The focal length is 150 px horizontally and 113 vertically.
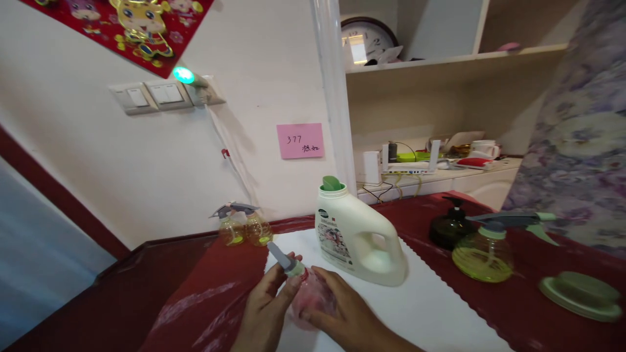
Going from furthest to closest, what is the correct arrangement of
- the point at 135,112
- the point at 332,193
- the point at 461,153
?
the point at 461,153
the point at 135,112
the point at 332,193

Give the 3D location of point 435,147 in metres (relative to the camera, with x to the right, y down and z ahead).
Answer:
(0.496, -0.147, 0.599)

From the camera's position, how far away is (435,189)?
2.146 feet

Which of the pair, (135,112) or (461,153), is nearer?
(135,112)

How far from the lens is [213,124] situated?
0.435 m

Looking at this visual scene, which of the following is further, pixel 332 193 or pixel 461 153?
pixel 461 153

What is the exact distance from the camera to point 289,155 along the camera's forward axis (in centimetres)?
50.3

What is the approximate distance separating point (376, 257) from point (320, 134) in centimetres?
43.7

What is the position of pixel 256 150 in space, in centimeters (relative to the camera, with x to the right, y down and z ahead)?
(-16.2, -10.7, 48.8)

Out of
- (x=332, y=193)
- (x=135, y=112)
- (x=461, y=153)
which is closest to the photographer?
(x=332, y=193)

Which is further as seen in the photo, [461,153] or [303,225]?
[461,153]

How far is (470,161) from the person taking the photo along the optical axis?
679 millimetres

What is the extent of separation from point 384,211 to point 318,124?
0.477 meters

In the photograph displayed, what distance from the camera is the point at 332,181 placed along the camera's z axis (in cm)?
30.5

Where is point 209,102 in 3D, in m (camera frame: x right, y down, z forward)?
(-0.266, -0.263, 0.418)

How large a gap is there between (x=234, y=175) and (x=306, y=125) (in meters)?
0.316

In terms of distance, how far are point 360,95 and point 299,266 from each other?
880mm

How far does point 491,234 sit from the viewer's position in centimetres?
27.7

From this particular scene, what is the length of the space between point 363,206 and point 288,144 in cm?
33.1

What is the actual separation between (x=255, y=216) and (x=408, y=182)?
602 millimetres

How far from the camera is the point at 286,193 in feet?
1.852

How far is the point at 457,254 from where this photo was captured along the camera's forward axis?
12.65 inches

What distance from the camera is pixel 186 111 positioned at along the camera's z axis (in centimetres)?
42.6
